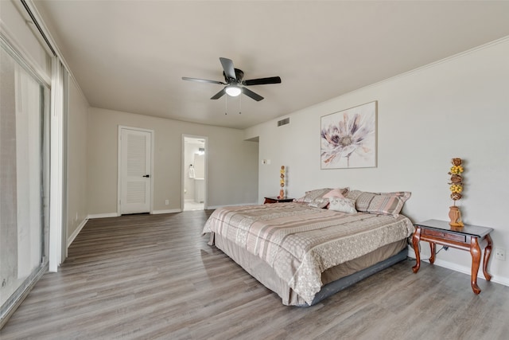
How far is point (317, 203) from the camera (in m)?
3.630
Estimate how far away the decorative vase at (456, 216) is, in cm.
240.4
